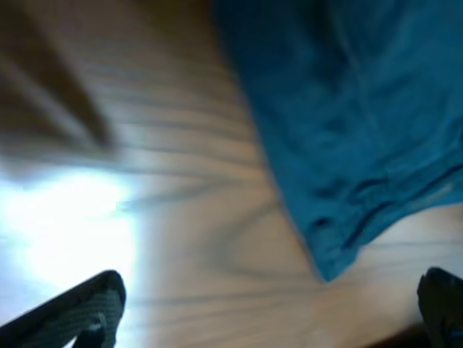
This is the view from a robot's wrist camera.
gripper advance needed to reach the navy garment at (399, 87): 0.105 metres.
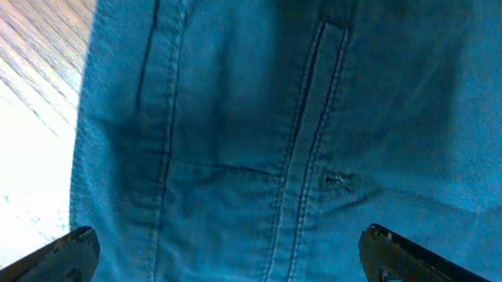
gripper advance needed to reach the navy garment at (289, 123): 0.069 metres.
